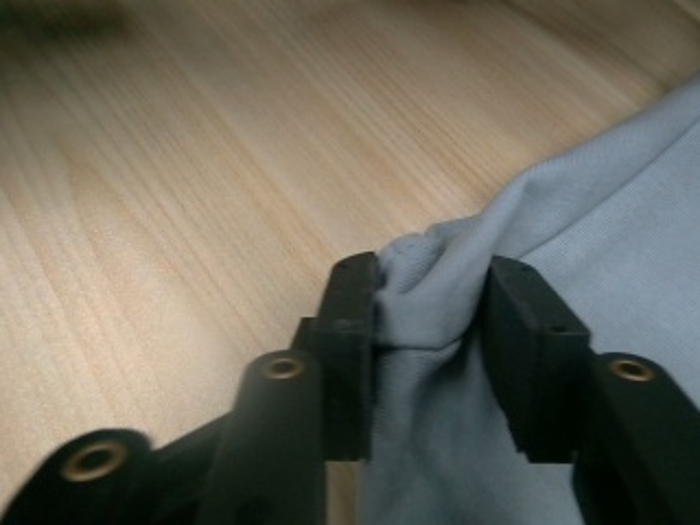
(1) In this picture, how far from the camera is pixel (320, 313)? Give it in millimetres. Return JSON.
Solution: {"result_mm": 76}
(2) How far from pixel (320, 313) is pixel (248, 53)? Give it in millimetres. Return JSON.
Solution: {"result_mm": 109}
(3) Could you estimate how far pixel (195, 364) is from the camera? Give it in millimetres. Return JSON.
Solution: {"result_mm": 114}
(4) Where along the depth axis is pixel (600, 162), counting from the camera? Give it in millimetres. Return JSON.
Solution: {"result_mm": 112}
(5) Please estimate how far pixel (348, 353) lies from pixel (600, 162). Give it in millimetres. Return JSON.
Solution: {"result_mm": 83}
(6) Estimate the true distance between pixel (169, 368) and pixel (451, 359). Give it in millimetres. Return JSON.
Solution: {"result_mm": 66}
